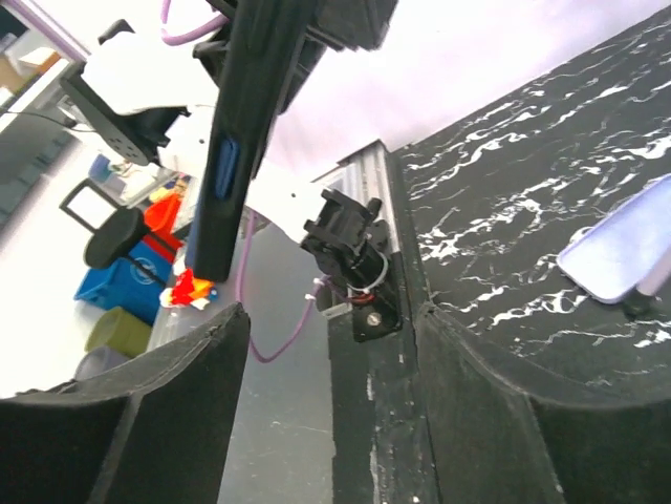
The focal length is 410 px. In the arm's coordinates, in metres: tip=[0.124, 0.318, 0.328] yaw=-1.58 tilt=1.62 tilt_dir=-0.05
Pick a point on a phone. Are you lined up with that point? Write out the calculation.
Phone: at (613, 256)
Where the gripper would land, going straight down: (331, 310)
Error right in the image ≈ 0.138 m
Error up in the image ≈ 0.194 m
Image right, in the arm's axes = (cos(yaw), sin(yaw)) = (cos(-1.58), sin(-1.58)) = (-0.009, -1.000)
Image up, in the arm's axes = (-sin(yaw), cos(yaw)) = (1.000, -0.009)
Move = error right · image right + error up · image up = 0.138 · (-0.009, -1.000) + 0.194 · (1.000, -0.009) = (0.193, -0.140) m
New position = tip + move = (0.124, 0.318) + (0.193, -0.140) = (0.317, 0.178) m
Length of the move = √(0.193² + (-0.140)²) = 0.238 m
Lined up (within 0.02 m)? 0.238 ≥ 0.02, so no
